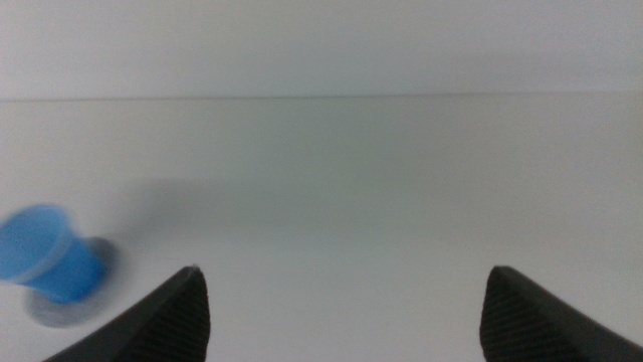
How far ahead of your fingertips is the cup located at (45, 250), counting only the way the gripper faces? Tell me briefly. Estimated 0.225 m.
How far is the cup located at (45, 250) displaced sideways from the gripper fingers? Tell me briefly. About 0.230 m left, I think.
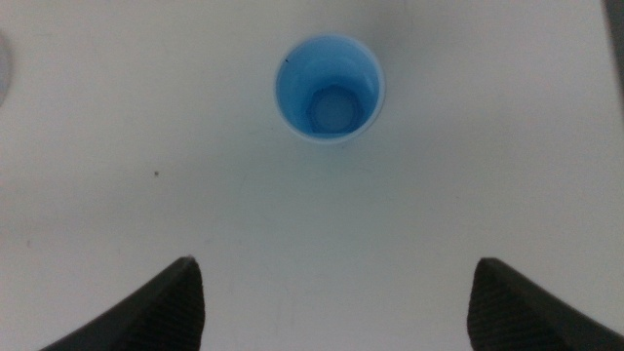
How far ahead of your fingertips is the empty cup located at (330, 90), counting only the way the gripper faces? Tell me briefly. Estimated 0.250 m.
